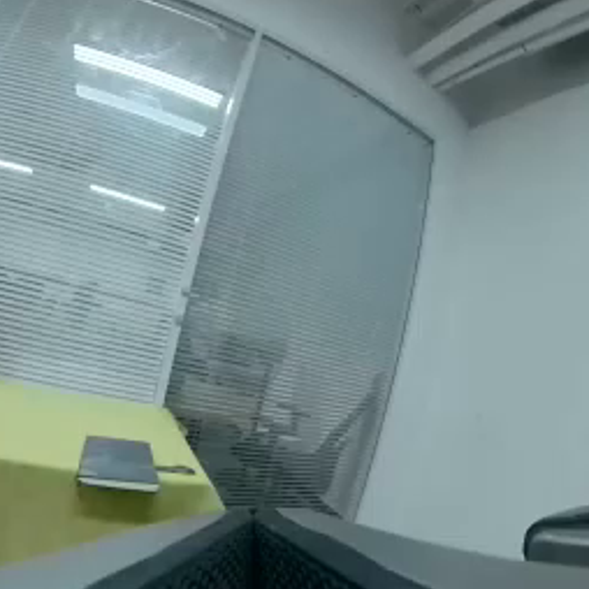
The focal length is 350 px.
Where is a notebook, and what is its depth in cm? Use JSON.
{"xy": [119, 464], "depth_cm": 59.9}
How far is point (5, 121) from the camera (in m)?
0.930
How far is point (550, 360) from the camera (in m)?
1.192
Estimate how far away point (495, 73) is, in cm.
162.5
